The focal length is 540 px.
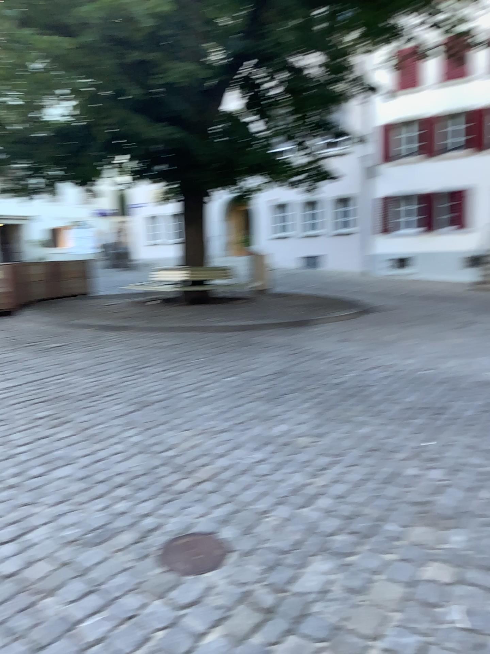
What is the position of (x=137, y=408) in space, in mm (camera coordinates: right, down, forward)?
(-842, 705, 4289)

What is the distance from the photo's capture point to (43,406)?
14.4ft

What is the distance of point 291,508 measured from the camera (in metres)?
2.67

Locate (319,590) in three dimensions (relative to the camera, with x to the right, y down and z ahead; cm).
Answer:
(29, 103, 206)

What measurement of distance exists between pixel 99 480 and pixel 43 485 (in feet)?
0.98

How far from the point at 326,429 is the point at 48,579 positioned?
2.15 metres

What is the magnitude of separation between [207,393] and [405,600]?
2866mm

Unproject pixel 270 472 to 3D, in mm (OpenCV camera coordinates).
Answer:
(152, 873, 3090)

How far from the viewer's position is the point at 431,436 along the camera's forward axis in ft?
11.8

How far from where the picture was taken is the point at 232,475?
121 inches

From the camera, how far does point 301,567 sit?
2201mm

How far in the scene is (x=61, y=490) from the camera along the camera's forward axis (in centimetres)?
291

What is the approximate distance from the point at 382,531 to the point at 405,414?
1.77m

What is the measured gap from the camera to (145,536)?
8.05 ft

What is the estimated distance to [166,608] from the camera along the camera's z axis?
1.95 meters

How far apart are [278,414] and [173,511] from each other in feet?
5.24

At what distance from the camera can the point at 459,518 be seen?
252cm
